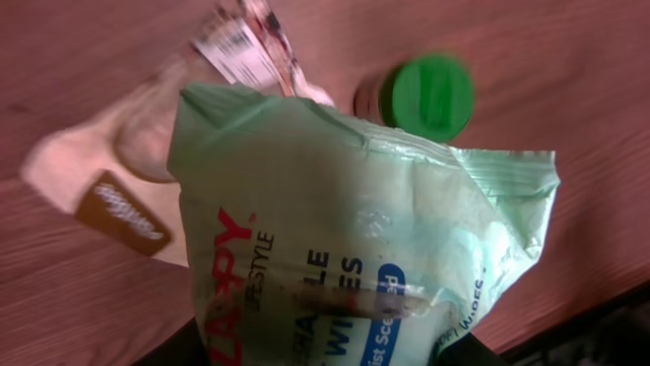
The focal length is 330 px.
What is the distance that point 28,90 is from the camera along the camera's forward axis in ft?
0.82

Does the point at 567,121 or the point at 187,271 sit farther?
the point at 567,121

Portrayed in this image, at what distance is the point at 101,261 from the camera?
0.919 ft

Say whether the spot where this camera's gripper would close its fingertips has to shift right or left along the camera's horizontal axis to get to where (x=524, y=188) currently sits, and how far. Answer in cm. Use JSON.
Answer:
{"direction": "right", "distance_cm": 5.3}

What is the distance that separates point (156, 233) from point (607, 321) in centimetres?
50.9

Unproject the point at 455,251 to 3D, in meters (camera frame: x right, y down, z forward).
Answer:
(0.026, 0.014, 0.067)

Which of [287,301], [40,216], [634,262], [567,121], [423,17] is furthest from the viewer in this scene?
[634,262]

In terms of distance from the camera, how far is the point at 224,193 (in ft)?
0.22

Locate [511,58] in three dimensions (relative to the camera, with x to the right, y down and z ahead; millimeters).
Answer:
(192, -130, 339)

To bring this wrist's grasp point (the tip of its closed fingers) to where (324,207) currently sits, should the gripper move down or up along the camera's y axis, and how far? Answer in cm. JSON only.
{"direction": "up", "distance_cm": 2.9}

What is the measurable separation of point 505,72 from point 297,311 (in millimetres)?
366

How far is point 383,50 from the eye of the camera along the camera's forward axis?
307mm

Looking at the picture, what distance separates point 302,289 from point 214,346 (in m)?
0.02

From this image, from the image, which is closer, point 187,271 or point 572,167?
point 187,271

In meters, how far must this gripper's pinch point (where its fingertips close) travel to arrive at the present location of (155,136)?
0.19

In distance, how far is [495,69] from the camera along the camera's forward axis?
1.105 feet

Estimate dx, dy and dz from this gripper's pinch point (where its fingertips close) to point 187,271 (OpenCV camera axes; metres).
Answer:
(-0.126, 0.046, 0.204)

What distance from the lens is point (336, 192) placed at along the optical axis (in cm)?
6.6

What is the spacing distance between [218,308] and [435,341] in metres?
0.04

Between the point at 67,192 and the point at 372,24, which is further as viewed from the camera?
the point at 372,24

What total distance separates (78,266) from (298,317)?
302mm

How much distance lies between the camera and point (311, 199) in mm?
66

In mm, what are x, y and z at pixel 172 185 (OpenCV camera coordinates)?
(-110, 1, 236)

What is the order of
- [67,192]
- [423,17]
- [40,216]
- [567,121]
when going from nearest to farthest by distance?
[67,192] < [40,216] < [423,17] < [567,121]

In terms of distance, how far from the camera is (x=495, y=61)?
0.34 metres

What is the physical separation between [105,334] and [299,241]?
32.3cm

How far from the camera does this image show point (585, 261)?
40.9 centimetres
